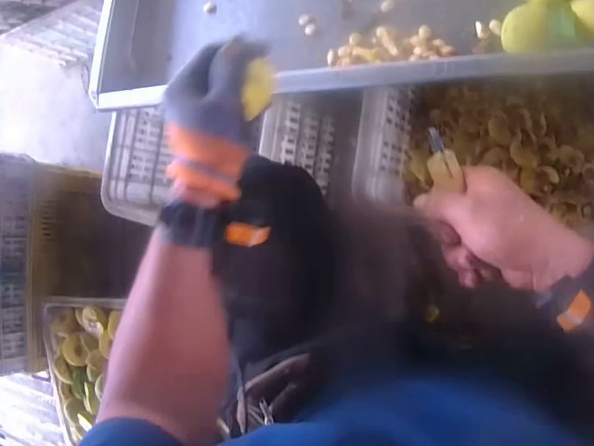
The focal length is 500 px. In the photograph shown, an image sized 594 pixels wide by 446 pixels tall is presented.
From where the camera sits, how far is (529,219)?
1.131 ft

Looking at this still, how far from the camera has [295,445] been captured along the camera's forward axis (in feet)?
0.867

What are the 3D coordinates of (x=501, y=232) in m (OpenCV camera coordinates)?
(0.148, 0.010, 0.347)

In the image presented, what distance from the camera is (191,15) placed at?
63.6 cm

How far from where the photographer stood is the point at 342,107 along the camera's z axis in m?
0.977

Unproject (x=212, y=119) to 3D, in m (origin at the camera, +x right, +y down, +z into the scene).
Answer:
(-0.066, -0.078, 0.381)

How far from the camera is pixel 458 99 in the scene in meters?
0.802

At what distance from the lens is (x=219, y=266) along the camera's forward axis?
43.7 centimetres

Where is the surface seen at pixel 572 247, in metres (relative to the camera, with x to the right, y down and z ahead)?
(0.197, 0.025, 0.326)

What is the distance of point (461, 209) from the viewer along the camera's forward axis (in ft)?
1.214

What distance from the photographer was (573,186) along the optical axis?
70.8cm

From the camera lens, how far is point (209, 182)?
1.308 ft
